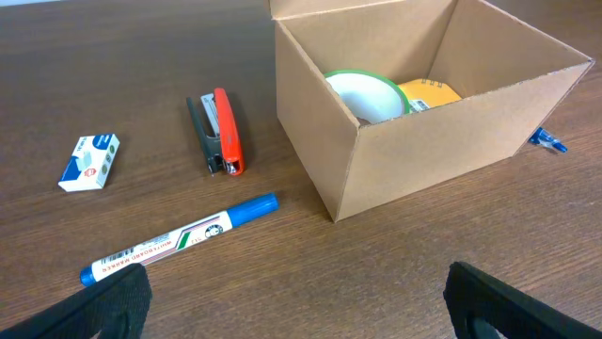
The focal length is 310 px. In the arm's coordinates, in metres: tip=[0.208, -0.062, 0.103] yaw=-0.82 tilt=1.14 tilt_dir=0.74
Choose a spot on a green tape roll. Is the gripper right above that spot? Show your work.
Green tape roll: pixel (367, 94)
Where the gripper would land: below the picture
Offset right in the picture ≈ 0.065 m
Offset up in the picture ≈ 0.205 m
Picture right, in the arm's axes = (cos(yaw), sin(yaw)) = (cos(-0.82), sin(-0.82)) = (0.682, -0.731)
Picture up, in the arm's axes = (-sin(yaw), cos(yaw)) = (0.731, 0.682)
Move = offset right × picture right + offset up × picture up = 0.065 × (0.682, -0.731) + 0.205 × (0.731, 0.682) = (0.194, 0.092) m
Goal = tip + move = (0.208, -0.062) + (0.194, 0.092) = (0.402, 0.030) m
Distance to move = √(0.194² + 0.092²) = 0.215 m
Lined up (within 0.02 m)? 0.215 ≥ 0.02, so no
